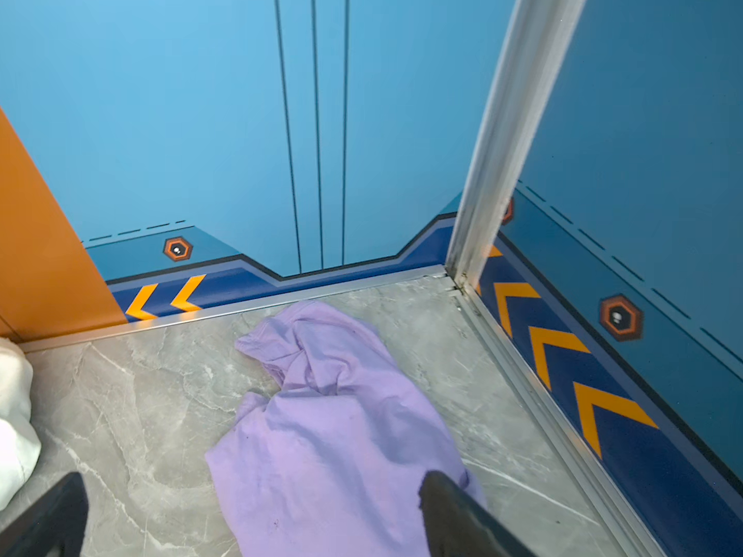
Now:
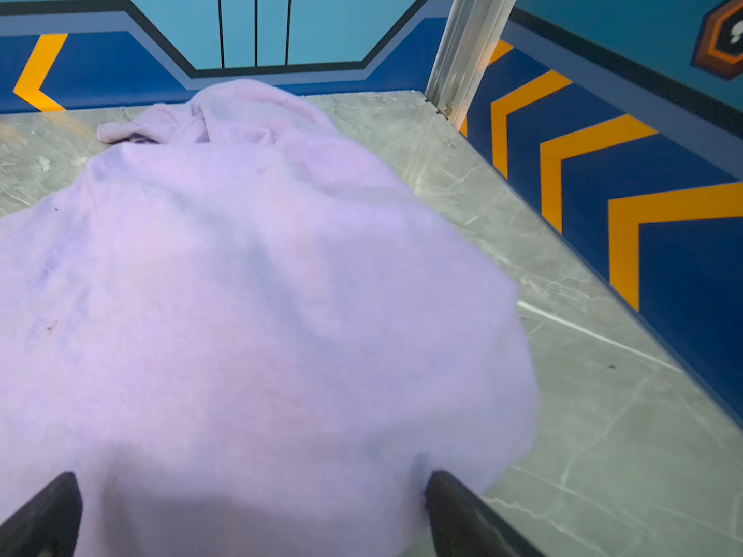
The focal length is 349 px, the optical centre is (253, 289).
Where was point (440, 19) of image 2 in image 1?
[449, 227]
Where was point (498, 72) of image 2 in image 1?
[495, 265]
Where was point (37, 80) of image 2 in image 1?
[185, 297]
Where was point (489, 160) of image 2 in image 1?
[497, 325]
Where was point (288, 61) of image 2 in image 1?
[344, 262]
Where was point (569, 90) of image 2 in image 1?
[539, 301]
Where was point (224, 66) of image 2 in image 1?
[302, 271]
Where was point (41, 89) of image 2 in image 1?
[187, 300]
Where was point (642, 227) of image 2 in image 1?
[593, 406]
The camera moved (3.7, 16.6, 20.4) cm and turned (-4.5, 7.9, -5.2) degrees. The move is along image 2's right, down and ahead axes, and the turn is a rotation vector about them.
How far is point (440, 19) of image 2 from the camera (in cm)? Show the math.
Match in image 1: (449, 227)
Lens distortion: small, but non-square pixels can throw off triangulation
Depth by eye ≈ 38.5 cm
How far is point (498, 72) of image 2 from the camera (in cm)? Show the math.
Match in image 1: (495, 265)
Lens distortion: small, but non-square pixels can throw off triangulation
Depth by eye ≈ 36.6 cm
